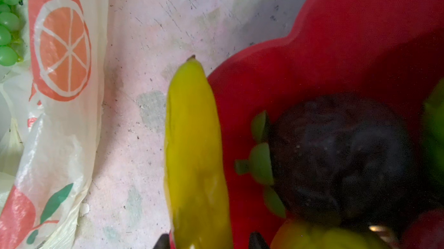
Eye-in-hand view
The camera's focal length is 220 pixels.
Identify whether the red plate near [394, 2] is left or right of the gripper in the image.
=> right
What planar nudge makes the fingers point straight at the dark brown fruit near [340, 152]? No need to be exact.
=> 5 centimeters to the right, 4 centimeters up
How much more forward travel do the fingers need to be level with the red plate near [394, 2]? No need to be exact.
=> 4 centimeters
